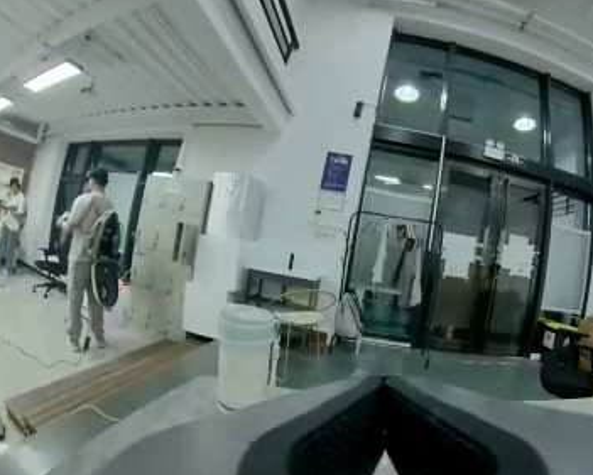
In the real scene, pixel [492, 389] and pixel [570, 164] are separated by 341 cm, point to point.
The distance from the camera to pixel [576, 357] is 92 cm.
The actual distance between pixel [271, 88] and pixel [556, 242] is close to 392 cm.
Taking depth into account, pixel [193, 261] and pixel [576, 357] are 335 cm apart.
